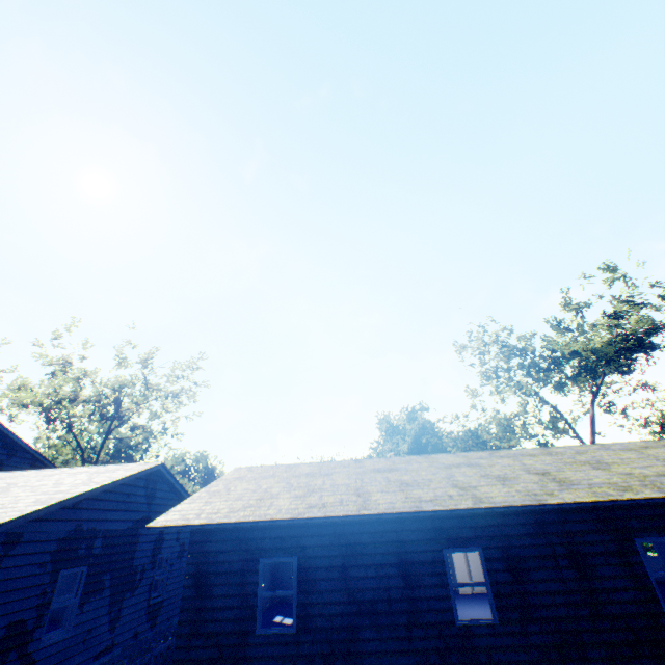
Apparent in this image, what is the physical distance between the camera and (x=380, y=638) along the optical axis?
820cm

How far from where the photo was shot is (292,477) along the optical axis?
12617mm

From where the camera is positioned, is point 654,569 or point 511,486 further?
point 654,569

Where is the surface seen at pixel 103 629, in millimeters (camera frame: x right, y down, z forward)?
(-7138, 9243, 10359)

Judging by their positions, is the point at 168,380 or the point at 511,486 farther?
the point at 168,380

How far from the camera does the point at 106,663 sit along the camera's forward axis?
10367 mm

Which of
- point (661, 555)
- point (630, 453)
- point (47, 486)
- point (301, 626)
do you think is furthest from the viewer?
point (661, 555)

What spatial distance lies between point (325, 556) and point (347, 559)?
600 millimetres

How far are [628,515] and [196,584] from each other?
11866 mm

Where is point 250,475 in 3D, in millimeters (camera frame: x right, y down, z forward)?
(-3304, 5787, 13469)

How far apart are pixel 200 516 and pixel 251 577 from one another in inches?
84.9

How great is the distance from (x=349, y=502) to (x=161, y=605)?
10442 mm

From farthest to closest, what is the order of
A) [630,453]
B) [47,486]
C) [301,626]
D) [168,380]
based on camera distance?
[168,380]
[630,453]
[47,486]
[301,626]

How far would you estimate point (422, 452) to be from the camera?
239 ft

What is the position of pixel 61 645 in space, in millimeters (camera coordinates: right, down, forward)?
(-7263, 8406, 8922)

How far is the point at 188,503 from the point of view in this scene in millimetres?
10312

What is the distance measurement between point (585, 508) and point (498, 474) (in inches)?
92.9

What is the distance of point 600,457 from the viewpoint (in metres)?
12.2

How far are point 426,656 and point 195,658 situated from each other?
568cm

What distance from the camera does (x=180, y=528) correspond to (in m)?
8.63

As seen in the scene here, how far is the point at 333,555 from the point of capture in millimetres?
9117

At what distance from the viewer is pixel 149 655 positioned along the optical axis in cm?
1025

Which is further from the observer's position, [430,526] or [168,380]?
[168,380]
